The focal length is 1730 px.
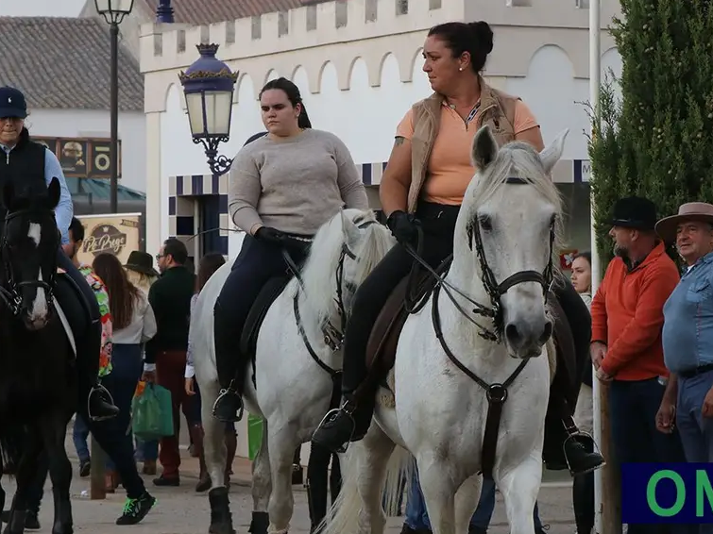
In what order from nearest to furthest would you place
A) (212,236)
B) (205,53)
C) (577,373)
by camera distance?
(577,373)
(205,53)
(212,236)

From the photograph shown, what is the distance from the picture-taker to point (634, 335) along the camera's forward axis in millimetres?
9825

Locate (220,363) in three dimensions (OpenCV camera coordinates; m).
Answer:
(-0.79, 0.56, 9.98)

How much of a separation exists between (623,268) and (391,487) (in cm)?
188

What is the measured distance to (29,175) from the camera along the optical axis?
32.4ft

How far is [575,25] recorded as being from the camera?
62.3ft

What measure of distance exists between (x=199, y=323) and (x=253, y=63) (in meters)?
12.7

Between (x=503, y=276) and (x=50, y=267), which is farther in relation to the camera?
(x=50, y=267)

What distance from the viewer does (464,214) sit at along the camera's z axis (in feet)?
23.3

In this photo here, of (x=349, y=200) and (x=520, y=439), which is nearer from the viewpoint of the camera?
(x=520, y=439)

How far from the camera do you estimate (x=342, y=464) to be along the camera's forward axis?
9.55 metres

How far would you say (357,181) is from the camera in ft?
33.1

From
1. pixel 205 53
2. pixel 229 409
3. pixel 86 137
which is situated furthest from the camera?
pixel 86 137

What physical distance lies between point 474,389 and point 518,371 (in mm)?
209

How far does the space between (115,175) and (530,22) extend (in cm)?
596

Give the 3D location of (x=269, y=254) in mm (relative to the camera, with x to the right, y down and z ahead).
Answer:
(-498, -73, 9897)

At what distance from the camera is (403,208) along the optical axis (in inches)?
326

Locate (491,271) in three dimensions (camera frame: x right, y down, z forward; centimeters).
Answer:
(54, 2, 684)

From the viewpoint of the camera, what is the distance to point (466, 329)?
724cm

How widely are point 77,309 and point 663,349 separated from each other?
10.9 feet

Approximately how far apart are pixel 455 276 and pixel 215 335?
9.71 ft

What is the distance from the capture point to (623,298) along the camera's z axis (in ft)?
32.8
